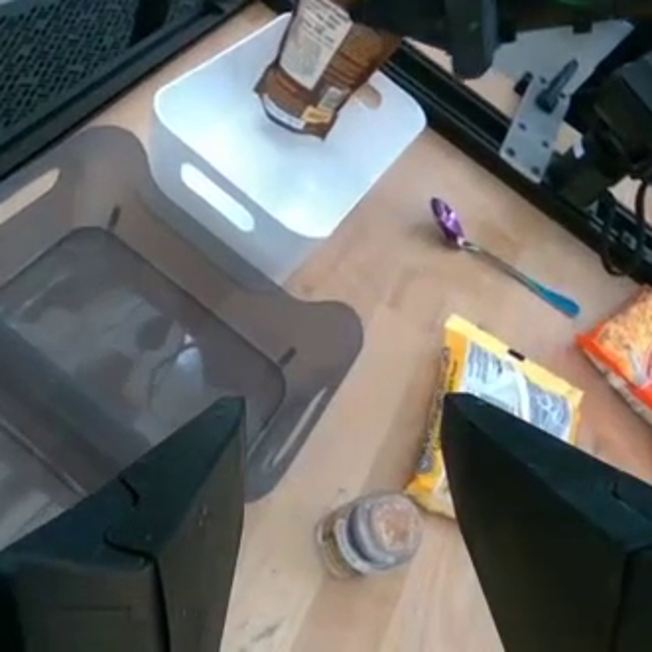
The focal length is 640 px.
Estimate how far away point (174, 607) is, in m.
0.063
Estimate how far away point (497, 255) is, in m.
0.573
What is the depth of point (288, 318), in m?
0.391
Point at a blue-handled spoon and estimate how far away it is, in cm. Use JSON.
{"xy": [444, 215], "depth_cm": 54.0}
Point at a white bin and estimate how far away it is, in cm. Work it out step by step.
Pixel: (286, 170)
Edges: (198, 67), (353, 203)
Span in pixels = √((353 − 198)² + (203 − 67)²) = 206 px
Real span ≈ 15.0 cm
Depth = focal length × real span ÷ span in pixels = 640 × 15.0 ÷ 206 = 46.6 cm
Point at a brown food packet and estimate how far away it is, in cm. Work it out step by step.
Pixel: (335, 50)
Edges: (281, 39), (370, 78)
Span in pixels = √((370 − 281)² + (78 − 39)²) = 97 px
Real span ≈ 6.7 cm
Depth = focal length × real span ÷ span in pixels = 640 × 6.7 ÷ 97 = 44.2 cm
